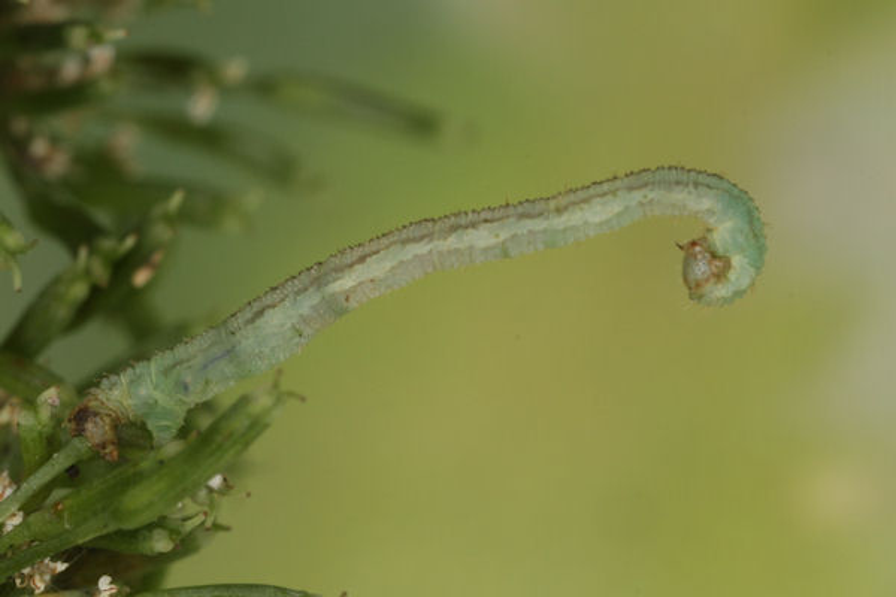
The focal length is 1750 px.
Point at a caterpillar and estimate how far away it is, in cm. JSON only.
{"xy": [409, 263], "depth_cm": 4.0}
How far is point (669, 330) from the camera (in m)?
0.055
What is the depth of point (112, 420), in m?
0.042
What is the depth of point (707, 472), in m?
0.055
